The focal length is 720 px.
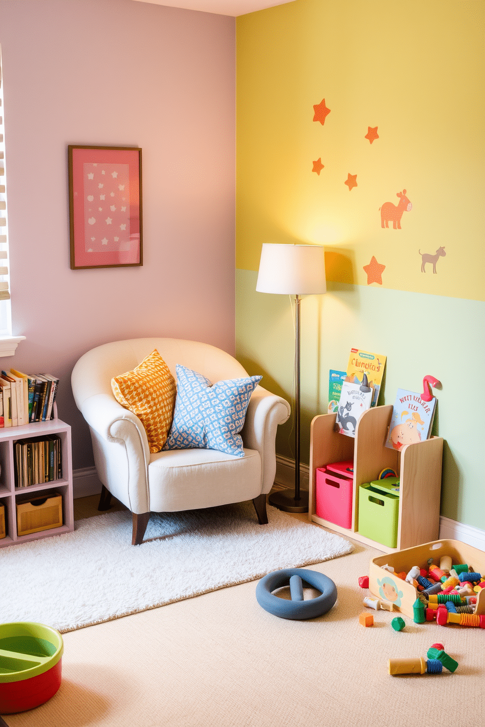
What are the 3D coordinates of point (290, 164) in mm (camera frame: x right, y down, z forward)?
(250, -1034, 3719)

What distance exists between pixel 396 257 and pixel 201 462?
1252mm

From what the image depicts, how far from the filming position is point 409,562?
282 centimetres

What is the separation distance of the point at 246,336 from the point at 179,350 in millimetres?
552

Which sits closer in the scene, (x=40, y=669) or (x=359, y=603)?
(x=40, y=669)

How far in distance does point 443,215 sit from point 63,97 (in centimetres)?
187

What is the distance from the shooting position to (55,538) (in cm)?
319

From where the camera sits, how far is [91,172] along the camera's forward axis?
355 cm

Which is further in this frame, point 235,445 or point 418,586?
point 235,445

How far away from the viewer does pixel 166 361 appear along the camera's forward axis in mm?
3684

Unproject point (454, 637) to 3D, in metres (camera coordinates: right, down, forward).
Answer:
(0.73, 0.94, 2.45)

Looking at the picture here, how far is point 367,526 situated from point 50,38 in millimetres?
2675

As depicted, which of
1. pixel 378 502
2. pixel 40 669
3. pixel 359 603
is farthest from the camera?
pixel 378 502

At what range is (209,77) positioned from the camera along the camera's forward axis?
3.89m

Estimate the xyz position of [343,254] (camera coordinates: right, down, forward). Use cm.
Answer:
(49, -53, 346)

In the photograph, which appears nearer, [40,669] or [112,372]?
[40,669]

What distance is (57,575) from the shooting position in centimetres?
283

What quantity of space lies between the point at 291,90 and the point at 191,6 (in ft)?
2.21

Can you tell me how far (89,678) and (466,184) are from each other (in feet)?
7.43

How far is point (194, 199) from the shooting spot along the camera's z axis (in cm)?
395

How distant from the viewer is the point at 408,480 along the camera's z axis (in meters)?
2.96

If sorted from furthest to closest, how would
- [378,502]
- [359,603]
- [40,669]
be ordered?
1. [378,502]
2. [359,603]
3. [40,669]

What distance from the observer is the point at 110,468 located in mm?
3262
